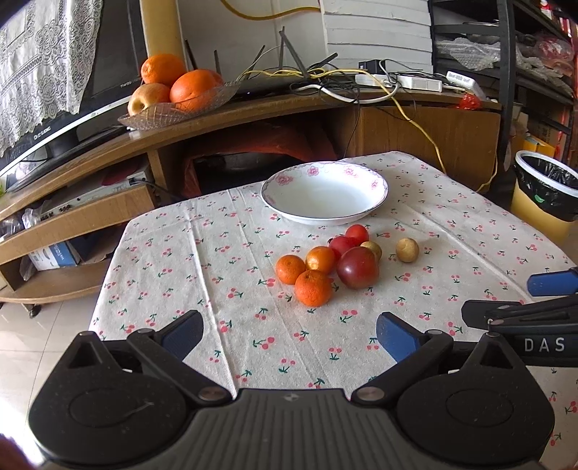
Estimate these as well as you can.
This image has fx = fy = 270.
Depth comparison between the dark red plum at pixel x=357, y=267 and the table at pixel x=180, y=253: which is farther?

table

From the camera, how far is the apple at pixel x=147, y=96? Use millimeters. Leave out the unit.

351

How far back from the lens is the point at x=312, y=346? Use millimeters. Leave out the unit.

215

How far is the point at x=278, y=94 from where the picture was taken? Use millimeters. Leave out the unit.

502

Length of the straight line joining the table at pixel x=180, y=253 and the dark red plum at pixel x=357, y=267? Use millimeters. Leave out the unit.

224

